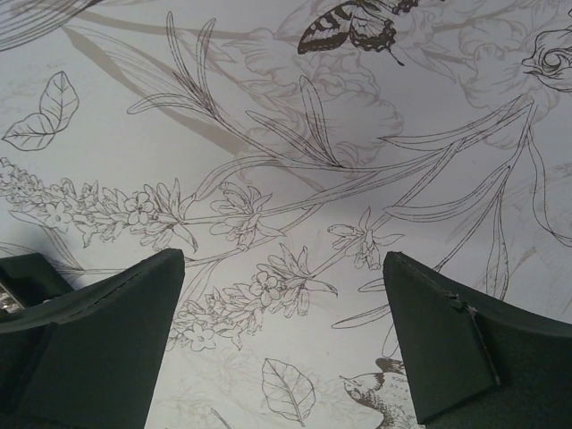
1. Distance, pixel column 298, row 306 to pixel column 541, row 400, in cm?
About 17.3 centimeters.
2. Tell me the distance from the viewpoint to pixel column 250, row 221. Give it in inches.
About 9.1 inches.
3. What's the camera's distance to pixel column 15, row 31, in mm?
About 244 millimeters.
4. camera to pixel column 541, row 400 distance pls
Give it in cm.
About 6.1 centimeters.
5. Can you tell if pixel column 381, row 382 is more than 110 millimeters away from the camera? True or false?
True.
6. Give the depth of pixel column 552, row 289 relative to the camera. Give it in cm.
About 21.0 centimeters.
